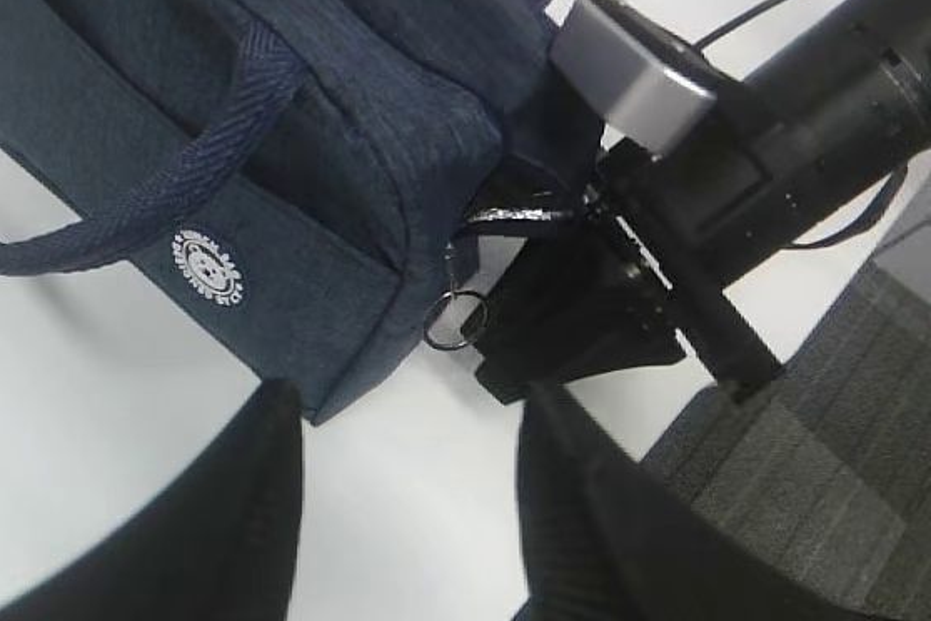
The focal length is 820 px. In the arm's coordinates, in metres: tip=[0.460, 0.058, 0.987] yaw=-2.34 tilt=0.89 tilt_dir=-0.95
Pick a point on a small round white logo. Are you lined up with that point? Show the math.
Small round white logo: pixel (209, 271)
Going straight down, the gripper lands at: (265, 600)
Gap right in the image ≈ -0.038 m
Gap up in the image ≈ 0.108 m
Image right, in the arm's axes = (cos(yaw), sin(yaw)) = (cos(-2.34), sin(-2.34)) = (-0.696, -0.718)
Image up, in the arm's axes = (-sin(yaw), cos(yaw)) = (0.718, -0.696)
Move = gap right × image right + gap up × image up = -0.038 × (-0.696, -0.718) + 0.108 × (0.718, -0.696) = (0.104, -0.048) m
Goal = tip + move = (0.460, 0.058) + (0.104, -0.048) = (0.564, 0.010) m
Distance to move = √(0.104² + (-0.048)²) = 0.115 m
Lined up (within 0.02 m)? 0.115 ≥ 0.02, so no
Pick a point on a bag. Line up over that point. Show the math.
Bag: pixel (257, 62)
Going straight down, the gripper lands at: (265, 600)
Gap right in the image ≈ -0.029 m
Gap up in the image ≈ 0.109 m
Image right, in the arm's axes = (cos(yaw), sin(yaw)) = (cos(-2.34), sin(-2.34)) = (-0.696, -0.718)
Image up, in the arm's axes = (-sin(yaw), cos(yaw)) = (0.718, -0.696)
Move = gap right × image right + gap up × image up = -0.029 × (-0.696, -0.718) + 0.109 × (0.718, -0.696) = (0.098, -0.055) m
Goal = tip + move = (0.460, 0.058) + (0.098, -0.055) = (0.558, 0.003) m
Distance to move = √(0.098² + (-0.055)²) = 0.112 m
Lined up already (within 0.02 m)? 0.112 ≥ 0.02, so no
